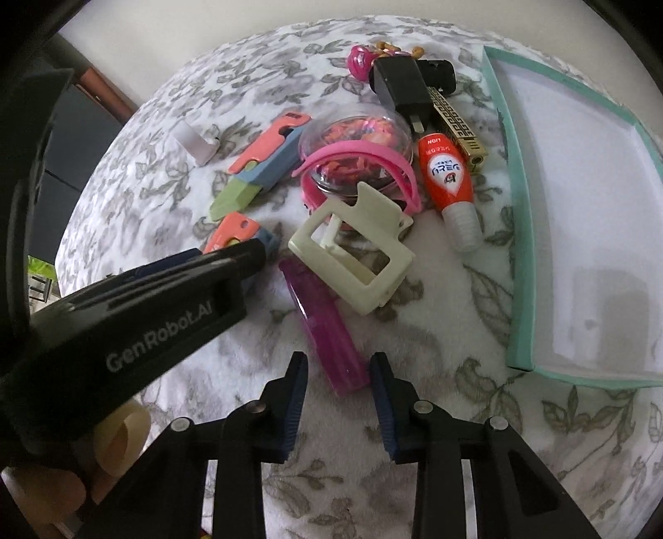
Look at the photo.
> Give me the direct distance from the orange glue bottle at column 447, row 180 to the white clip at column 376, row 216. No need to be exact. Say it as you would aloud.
Fifty millimetres.
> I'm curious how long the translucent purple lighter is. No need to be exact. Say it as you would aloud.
Seventy-nine millimetres.
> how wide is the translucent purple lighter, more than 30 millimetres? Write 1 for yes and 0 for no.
0
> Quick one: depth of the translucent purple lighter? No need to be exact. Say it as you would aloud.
One hundred sixteen millimetres.
